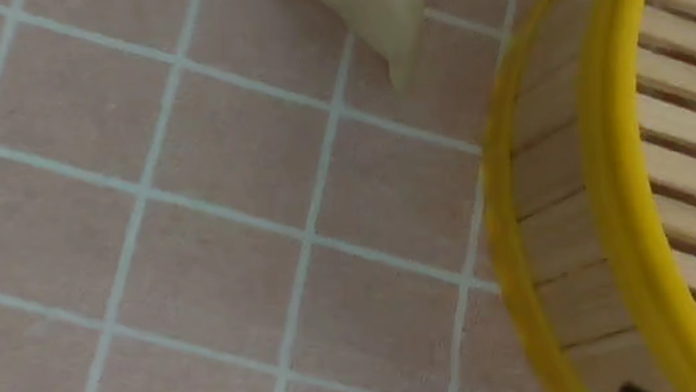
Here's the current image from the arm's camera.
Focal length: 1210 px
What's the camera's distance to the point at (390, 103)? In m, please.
Approximately 0.381 m.
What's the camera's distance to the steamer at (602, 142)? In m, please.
Approximately 0.311 m.
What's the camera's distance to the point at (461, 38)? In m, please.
Approximately 0.399 m.
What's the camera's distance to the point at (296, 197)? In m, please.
Approximately 0.359 m.
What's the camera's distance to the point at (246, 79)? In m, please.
Approximately 0.365 m.
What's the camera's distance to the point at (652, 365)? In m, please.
Approximately 0.308 m.
